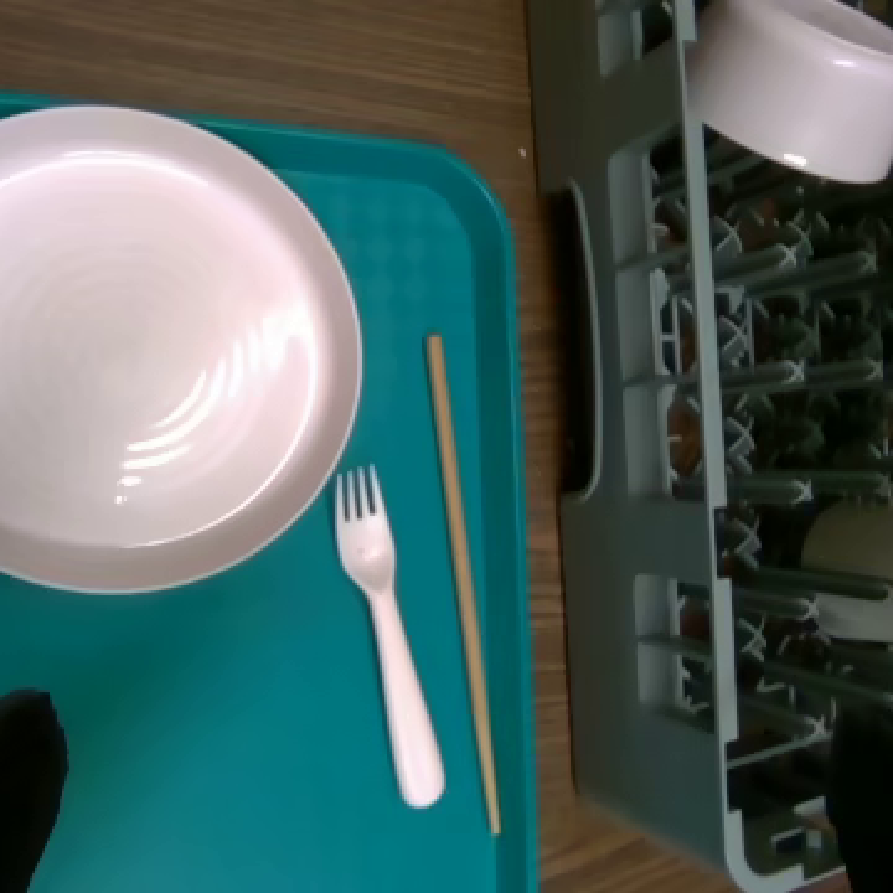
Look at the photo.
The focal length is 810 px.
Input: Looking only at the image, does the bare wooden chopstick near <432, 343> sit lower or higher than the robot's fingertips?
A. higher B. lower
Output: A.
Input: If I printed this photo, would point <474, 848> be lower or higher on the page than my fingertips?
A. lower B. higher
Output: A.
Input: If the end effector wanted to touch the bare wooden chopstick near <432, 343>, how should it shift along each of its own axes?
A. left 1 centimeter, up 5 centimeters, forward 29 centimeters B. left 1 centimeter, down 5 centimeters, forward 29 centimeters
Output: B.
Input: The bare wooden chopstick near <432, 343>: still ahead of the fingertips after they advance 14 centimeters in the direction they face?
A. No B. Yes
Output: B.
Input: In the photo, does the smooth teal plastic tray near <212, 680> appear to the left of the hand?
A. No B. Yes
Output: B.
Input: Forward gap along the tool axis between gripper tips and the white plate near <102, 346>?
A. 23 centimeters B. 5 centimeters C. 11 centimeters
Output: A.
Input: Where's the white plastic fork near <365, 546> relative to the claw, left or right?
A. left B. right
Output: A.
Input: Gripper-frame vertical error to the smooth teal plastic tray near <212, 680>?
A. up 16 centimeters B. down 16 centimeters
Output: B.
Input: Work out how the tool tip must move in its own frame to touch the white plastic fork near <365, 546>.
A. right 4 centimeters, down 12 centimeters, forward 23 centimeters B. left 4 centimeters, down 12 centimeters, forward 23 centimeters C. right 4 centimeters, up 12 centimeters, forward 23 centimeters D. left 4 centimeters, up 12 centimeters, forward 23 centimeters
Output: B.
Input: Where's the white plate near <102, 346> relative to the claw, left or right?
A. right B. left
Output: B.
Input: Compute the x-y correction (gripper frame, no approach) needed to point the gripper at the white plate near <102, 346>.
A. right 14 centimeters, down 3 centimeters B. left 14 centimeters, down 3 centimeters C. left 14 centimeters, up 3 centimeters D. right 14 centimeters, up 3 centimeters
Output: B.
